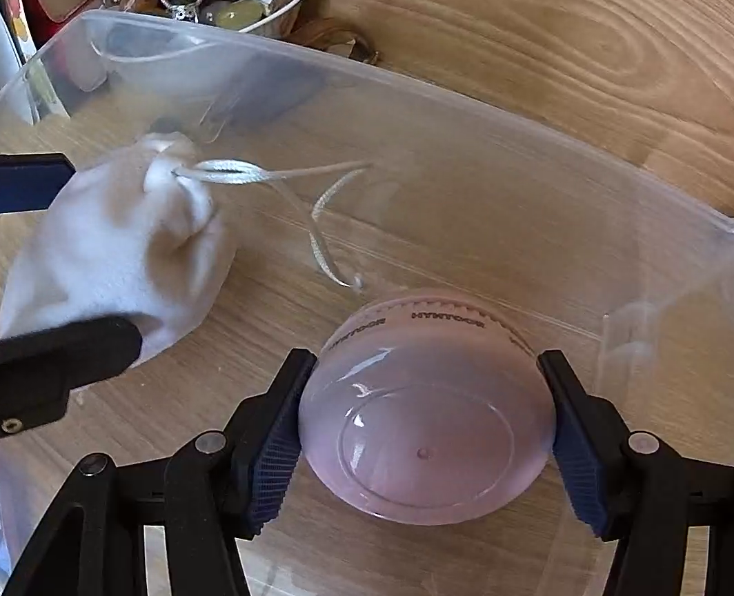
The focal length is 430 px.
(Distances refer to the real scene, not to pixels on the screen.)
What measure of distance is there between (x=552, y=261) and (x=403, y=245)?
0.185 feet

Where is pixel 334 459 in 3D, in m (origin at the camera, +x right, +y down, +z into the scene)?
(-0.008, 0.038, 0.096)

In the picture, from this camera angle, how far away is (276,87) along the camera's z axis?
114mm

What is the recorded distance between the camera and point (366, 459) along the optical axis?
0.310ft

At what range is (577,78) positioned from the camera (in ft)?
0.53

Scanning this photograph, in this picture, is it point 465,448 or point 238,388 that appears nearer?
point 465,448

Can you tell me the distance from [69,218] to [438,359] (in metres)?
0.09

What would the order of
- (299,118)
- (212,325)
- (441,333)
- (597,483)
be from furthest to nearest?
(212,325)
(299,118)
(441,333)
(597,483)

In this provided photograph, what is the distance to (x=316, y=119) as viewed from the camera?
0.395ft

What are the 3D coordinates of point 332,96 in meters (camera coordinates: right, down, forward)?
(-0.011, -0.055, 0.109)

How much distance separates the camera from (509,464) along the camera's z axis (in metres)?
0.09

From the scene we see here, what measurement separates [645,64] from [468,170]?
0.371 feet

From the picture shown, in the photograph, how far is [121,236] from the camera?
85 millimetres

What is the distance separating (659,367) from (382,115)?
0.14 metres

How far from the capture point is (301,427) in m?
0.10

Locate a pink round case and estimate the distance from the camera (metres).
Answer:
(424,430), 0.090 metres

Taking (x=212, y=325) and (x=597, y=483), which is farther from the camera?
(x=212, y=325)

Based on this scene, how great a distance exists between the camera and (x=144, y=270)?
0.09 metres
